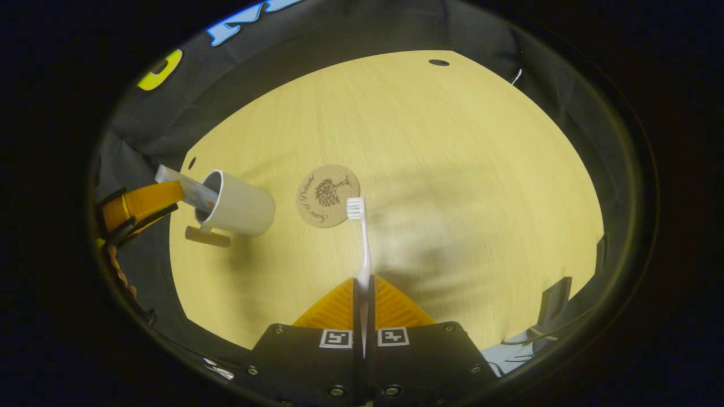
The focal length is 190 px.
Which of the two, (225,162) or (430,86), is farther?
(225,162)

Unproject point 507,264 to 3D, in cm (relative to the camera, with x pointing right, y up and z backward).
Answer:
(16.8, -7.5, -15.2)

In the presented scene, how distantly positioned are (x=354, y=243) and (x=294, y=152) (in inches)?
7.84

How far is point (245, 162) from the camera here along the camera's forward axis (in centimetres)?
30.8

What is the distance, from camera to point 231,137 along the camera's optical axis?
0.37m

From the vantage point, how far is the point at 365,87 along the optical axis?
30.0 centimetres

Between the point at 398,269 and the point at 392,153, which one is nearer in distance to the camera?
the point at 398,269

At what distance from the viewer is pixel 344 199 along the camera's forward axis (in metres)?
0.22

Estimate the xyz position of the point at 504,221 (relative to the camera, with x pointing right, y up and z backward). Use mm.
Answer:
(168, -18, -168)

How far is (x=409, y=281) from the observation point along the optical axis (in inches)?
6.98

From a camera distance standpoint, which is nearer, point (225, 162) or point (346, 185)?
point (346, 185)

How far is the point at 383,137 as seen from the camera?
245mm

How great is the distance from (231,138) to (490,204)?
0.60m

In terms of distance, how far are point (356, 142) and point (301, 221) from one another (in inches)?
5.95

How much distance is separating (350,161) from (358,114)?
114 mm

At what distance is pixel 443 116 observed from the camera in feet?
0.77

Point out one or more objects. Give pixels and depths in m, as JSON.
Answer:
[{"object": "coaster", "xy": [327, 187], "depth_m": 0.233}, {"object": "toothbrush", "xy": [366, 261], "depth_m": 0.146}, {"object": "table", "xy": [452, 169], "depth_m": 0.204}, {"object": "cup", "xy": [236, 203], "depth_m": 0.176}]

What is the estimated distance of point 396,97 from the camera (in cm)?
26.9
